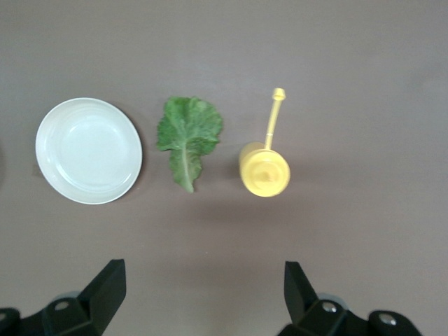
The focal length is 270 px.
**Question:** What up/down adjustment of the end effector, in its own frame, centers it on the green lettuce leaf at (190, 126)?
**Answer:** 98 mm up

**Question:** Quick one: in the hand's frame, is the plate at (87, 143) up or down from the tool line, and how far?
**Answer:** 68 mm up

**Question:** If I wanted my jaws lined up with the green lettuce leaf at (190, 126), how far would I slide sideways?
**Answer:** 49 mm to the left

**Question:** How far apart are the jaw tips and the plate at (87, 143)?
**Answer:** Roughly 445 mm

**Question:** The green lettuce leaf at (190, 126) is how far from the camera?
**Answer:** Roughly 494 mm

